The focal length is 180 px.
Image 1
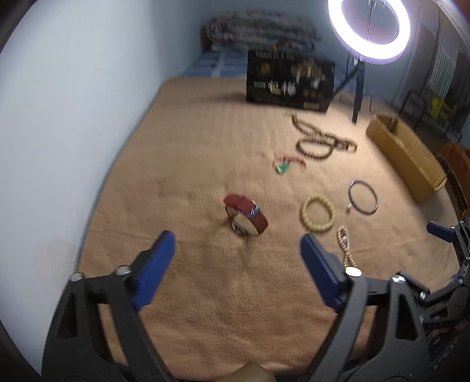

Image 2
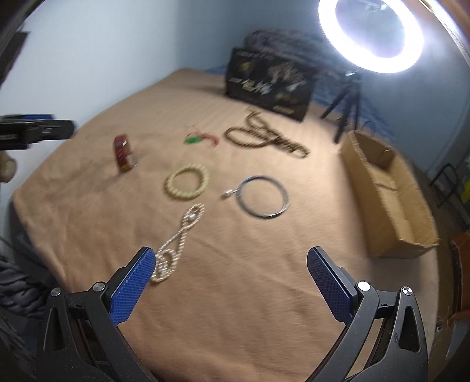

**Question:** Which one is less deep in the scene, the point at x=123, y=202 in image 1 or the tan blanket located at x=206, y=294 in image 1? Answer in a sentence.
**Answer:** The tan blanket located at x=206, y=294 in image 1 sits closer.

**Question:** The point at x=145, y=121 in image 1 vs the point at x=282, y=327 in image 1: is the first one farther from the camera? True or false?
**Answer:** True

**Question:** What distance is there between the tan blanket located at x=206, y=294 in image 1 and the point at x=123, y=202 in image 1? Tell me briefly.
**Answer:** Roughly 19.5cm.

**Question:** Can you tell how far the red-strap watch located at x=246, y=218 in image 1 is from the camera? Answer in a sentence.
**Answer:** I'd say 20.2cm.

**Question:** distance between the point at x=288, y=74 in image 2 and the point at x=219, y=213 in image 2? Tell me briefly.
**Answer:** Approximately 37.7cm.

